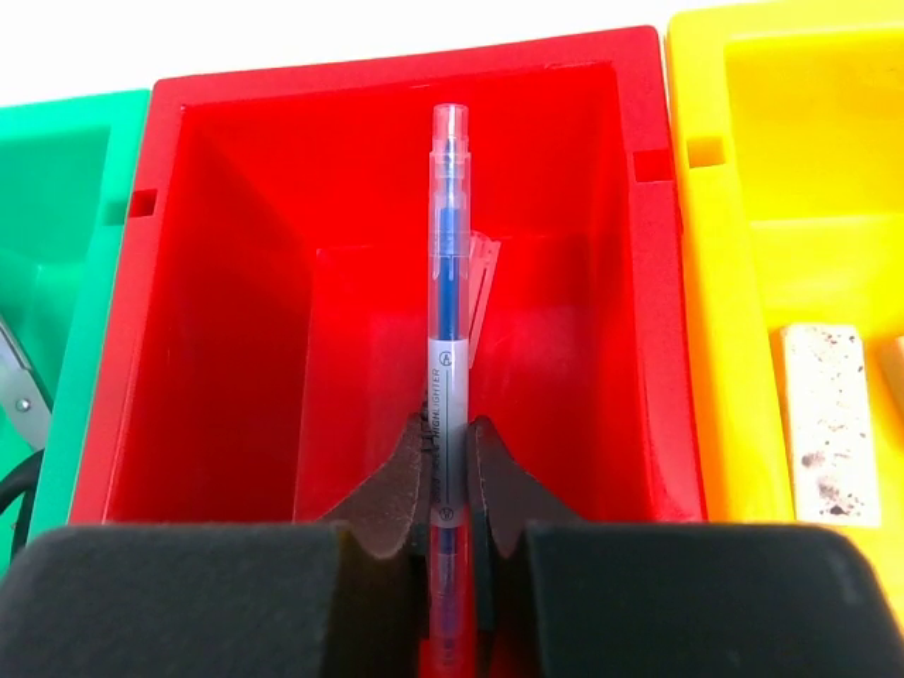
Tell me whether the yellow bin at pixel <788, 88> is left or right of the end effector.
Right

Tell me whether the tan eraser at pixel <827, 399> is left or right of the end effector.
Right

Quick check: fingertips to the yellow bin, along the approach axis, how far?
3.8 cm

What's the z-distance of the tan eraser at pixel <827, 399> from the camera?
14.2 cm

